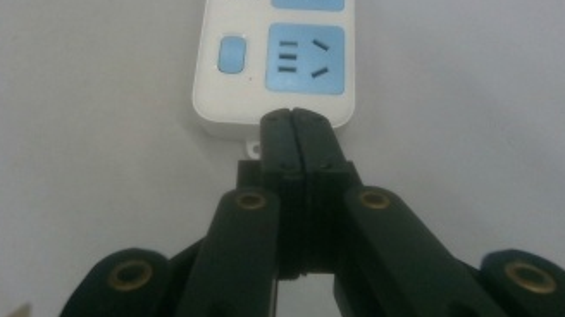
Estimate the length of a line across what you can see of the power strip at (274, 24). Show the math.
Physical size ≈ 6.9 cm
Opposite edges: (204, 24), (353, 24)
Size in pixels = 353 − 204 = 149 px
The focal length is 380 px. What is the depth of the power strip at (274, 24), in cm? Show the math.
Distance from the camera = focal length × physical size ÷ size in pixels = 380 × 6.9 ÷ 149 = 17.6 cm
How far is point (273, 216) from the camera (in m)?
0.07
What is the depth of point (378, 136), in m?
0.18
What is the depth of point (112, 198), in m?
0.18
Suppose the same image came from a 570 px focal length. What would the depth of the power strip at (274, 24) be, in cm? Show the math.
Distance from the camera = focal length × physical size ÷ size in pixels = 570 × 6.9 ÷ 149 = 26.4 cm
